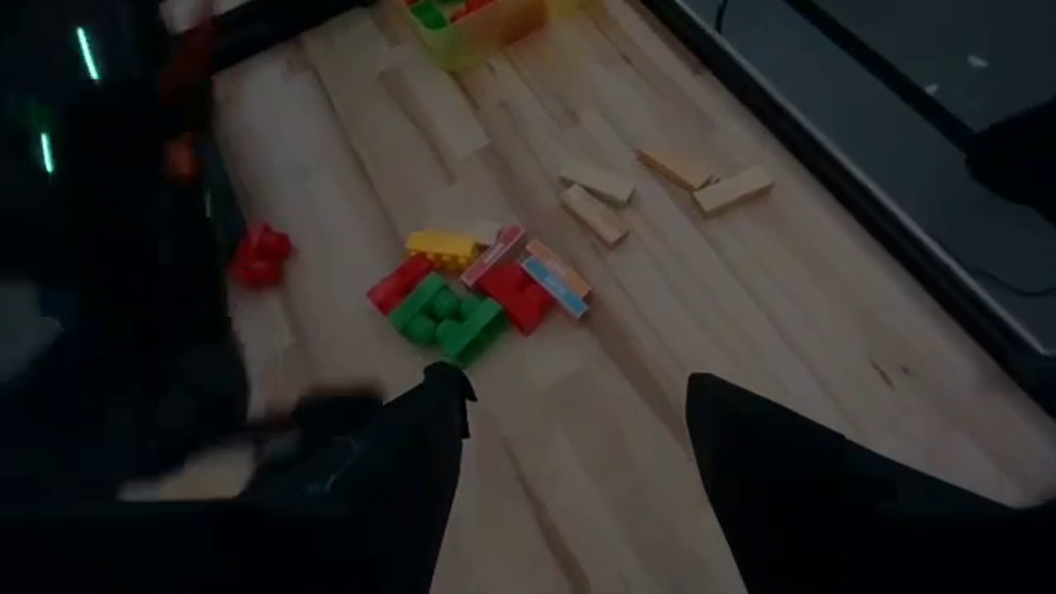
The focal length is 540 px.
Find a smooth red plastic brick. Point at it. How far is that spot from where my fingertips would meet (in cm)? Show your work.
Where the fingertips would meet: pixel (583, 391), depth ≈ 10.9 cm
Smooth red plastic brick: pixel (507, 286), depth ≈ 49.4 cm
Ahead = object depth - fingertip depth = 49.4 - 10.9 = 38.5 cm
Right of the fingertips ≈ -3.2 cm
Down from the fingertips ≈ -3.1 cm
Straight-line distance = √(ahead² + right² + down²) = √(38.5² + (-3.2)² + (-3.1)²) = 38.8 cm
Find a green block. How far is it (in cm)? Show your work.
Position in the image: (467, 337)
Opposite edges: (446, 353), (496, 303)
Size in pixels = √((496 - 446)² + (353 - 303)²) = 71 px
Actual size ≈ 6.2 cm
Distance from the camera = focal length × actual size / size in pixels = 540 × 6.2 / 71 = 47.2 cm
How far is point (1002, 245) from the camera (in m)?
1.348
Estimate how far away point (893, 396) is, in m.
0.439
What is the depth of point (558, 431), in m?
0.460
